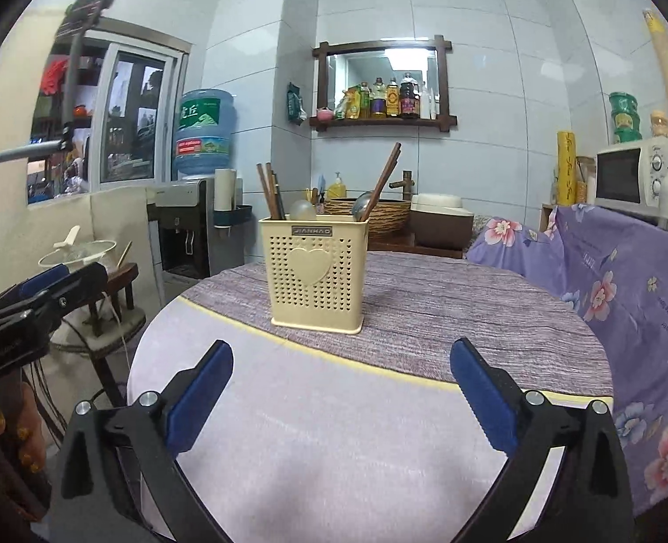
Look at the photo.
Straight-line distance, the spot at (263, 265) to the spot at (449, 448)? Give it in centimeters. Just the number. 58.6
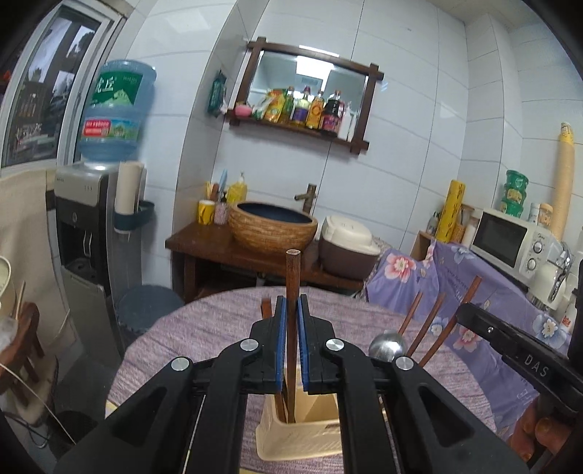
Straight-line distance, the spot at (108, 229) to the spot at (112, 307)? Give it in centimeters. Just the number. 31.9
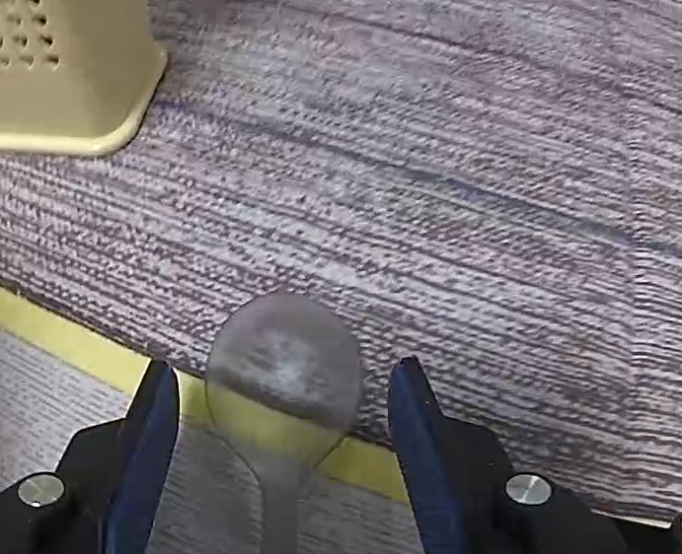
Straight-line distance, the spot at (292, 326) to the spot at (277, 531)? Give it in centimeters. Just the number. 5.0
